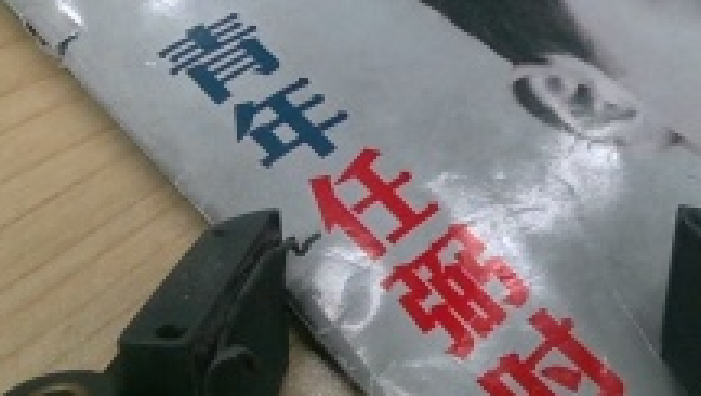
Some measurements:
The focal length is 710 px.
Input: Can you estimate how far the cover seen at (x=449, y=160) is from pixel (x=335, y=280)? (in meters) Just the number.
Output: 0.026
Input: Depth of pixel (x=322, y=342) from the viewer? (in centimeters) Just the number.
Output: 10.6
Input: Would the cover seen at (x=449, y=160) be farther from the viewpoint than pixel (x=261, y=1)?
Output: no
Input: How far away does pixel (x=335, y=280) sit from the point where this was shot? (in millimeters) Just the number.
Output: 96
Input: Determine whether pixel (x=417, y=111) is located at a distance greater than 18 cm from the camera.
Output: no
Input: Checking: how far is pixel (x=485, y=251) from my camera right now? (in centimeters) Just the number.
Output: 9.7
